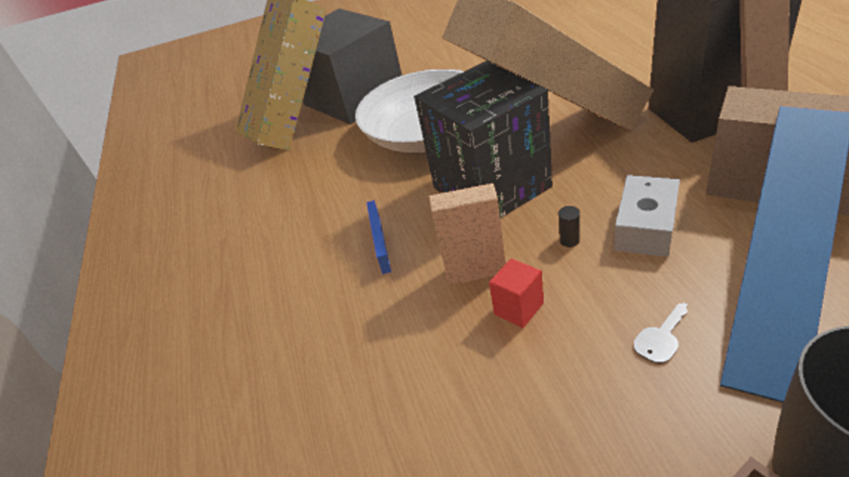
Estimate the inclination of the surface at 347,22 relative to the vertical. around 90°
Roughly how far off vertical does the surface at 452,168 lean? around 0°
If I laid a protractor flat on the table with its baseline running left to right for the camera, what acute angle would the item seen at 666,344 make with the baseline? around 47°
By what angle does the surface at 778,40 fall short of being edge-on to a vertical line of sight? around 17°
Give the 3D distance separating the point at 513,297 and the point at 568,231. around 4 inches
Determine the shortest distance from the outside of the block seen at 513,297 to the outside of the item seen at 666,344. around 3 inches
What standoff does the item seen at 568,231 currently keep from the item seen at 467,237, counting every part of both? around 2 inches
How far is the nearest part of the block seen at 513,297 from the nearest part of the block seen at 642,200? around 3 inches
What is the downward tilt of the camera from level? around 41°
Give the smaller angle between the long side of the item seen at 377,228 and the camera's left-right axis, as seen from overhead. around 79°
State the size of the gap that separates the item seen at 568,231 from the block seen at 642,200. around 1 inch
